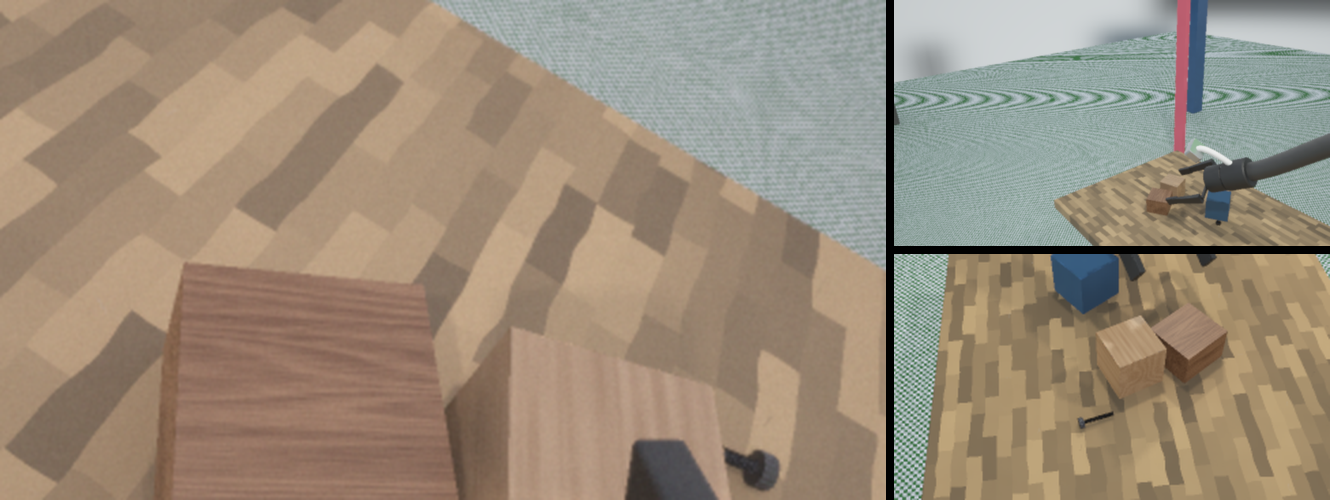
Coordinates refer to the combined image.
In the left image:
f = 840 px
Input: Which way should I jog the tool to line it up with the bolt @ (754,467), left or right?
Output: right
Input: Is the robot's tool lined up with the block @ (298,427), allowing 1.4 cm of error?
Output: no
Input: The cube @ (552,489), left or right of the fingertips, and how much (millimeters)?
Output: 51 mm right
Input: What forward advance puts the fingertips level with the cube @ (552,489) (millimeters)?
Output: 44 mm
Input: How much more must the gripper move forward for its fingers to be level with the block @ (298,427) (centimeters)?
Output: 5.4 cm
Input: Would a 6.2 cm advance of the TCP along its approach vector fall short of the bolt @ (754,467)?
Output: yes
